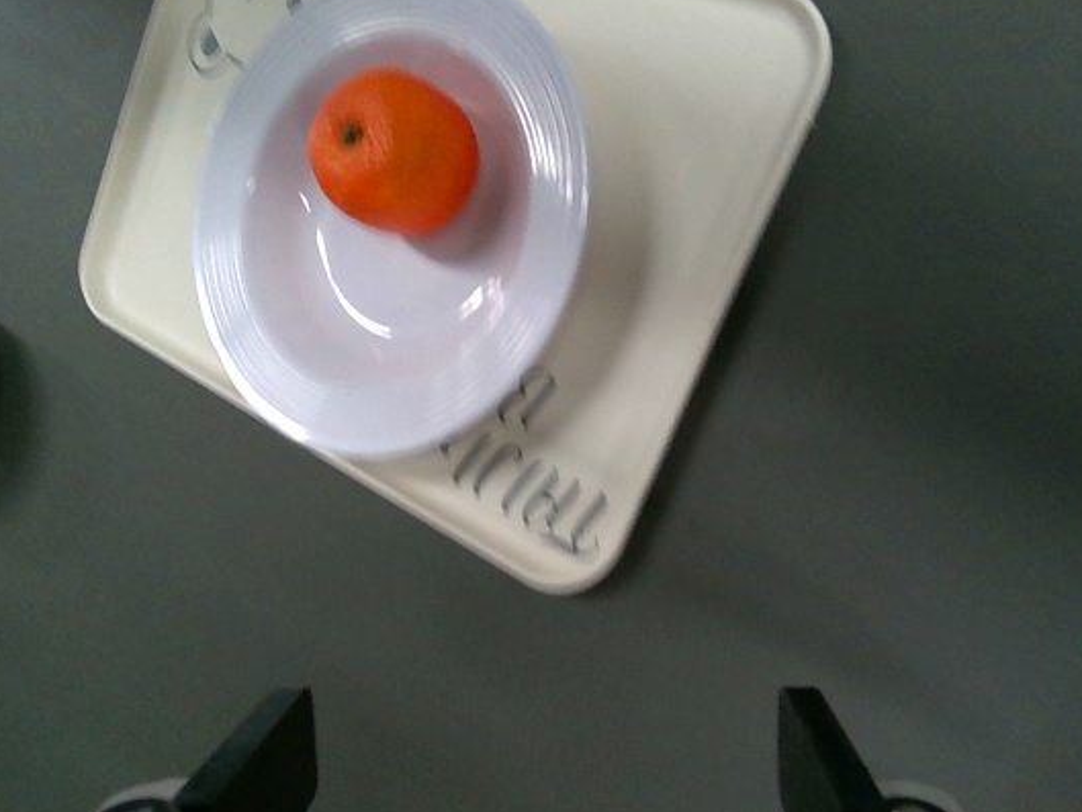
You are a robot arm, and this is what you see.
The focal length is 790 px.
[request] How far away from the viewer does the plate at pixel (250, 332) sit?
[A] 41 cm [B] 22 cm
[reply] [A]
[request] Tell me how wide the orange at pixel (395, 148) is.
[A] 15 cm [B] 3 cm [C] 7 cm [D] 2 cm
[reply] [C]
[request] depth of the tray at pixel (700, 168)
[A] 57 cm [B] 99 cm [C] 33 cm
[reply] [C]
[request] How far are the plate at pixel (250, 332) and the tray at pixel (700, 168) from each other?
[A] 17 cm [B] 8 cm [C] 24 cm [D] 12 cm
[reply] [C]
